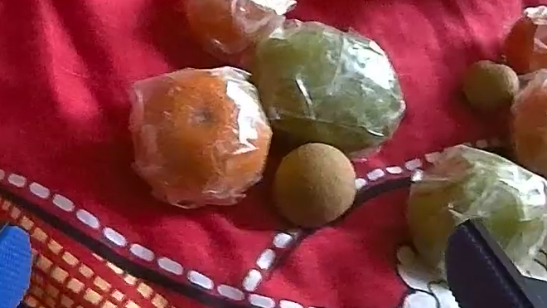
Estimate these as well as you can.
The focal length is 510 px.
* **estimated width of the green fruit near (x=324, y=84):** 3.7 cm
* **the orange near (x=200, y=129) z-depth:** 13.5 cm
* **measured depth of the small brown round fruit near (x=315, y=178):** 14.9 cm
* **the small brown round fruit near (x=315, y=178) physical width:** 2.5 cm
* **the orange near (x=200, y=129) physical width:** 3.8 cm
